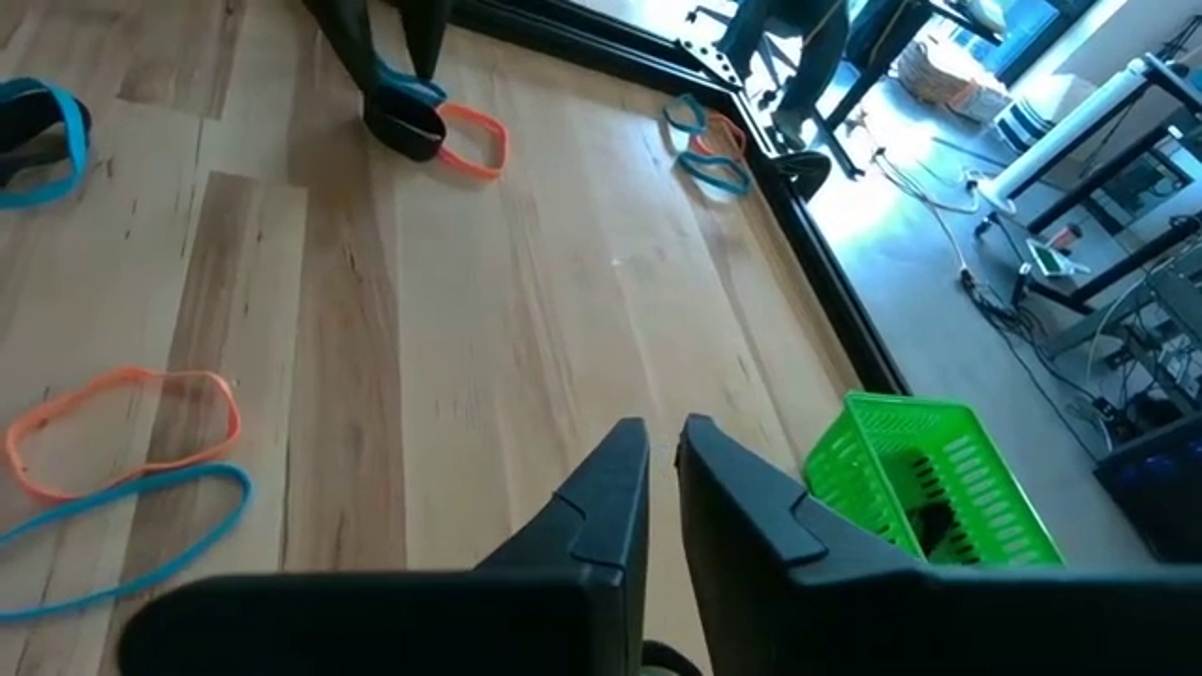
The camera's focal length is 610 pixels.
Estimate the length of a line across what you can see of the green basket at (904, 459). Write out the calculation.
True span ≈ 13.2 cm
Opposite edges: (834, 425), (1049, 537)
Apparent span = sqrt((1049 - 834)^2 + (537 - 425)^2) = 242 px
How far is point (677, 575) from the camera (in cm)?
27.8
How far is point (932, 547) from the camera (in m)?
0.349
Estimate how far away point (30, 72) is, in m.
0.284
